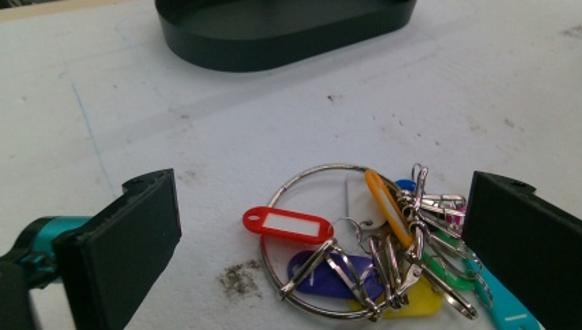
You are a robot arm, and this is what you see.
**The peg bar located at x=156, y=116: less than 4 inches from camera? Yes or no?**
not in frame

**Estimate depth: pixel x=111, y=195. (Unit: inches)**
6.8 inches

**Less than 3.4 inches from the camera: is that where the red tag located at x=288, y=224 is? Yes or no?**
no

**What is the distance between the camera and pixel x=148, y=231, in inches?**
2.9 inches

